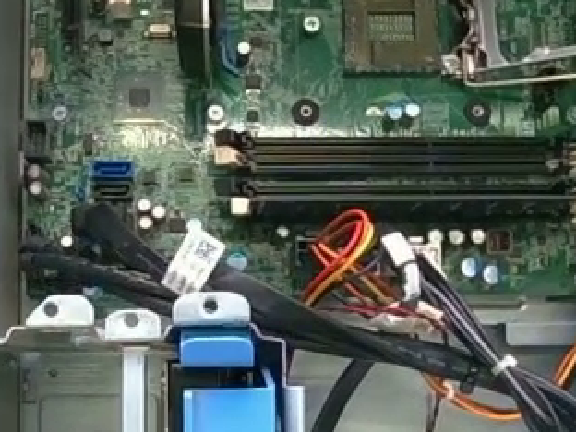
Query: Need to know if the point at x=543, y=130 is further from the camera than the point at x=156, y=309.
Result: Yes.
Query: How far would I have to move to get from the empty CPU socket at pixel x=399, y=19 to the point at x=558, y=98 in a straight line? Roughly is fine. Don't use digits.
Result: Seventy-seven millimetres.
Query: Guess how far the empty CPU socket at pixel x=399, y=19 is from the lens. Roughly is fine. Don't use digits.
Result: Three hundred thirty-five millimetres.
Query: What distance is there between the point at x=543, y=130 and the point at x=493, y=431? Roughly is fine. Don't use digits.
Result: One hundred thirty-three millimetres.
